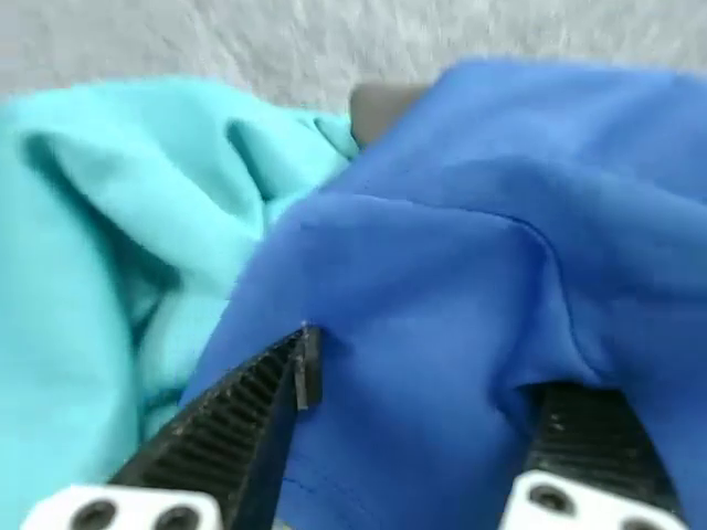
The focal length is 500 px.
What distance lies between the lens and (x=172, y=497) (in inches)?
2.86

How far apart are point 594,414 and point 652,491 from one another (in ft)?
0.06

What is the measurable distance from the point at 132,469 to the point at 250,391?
2.8 centimetres

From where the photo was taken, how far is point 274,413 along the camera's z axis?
100mm

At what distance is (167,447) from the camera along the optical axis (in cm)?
8.7

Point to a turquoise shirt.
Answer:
(99, 243)

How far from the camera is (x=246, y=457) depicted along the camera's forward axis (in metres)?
0.09

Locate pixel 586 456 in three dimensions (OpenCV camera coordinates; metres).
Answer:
(0.040, 0.032, 0.083)

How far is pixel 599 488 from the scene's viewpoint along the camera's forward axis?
76 millimetres

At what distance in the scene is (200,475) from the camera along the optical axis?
82mm

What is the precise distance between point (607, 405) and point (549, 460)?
0.02 m

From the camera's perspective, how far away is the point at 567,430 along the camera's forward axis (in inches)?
3.53

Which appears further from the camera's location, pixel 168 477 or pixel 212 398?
pixel 212 398

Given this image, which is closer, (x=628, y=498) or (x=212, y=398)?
(x=628, y=498)

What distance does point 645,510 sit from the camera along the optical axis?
7.0 cm

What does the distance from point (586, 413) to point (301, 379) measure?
0.06 meters

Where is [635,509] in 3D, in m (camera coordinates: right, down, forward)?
(0.041, 0.035, 0.070)

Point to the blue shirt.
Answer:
(464,254)
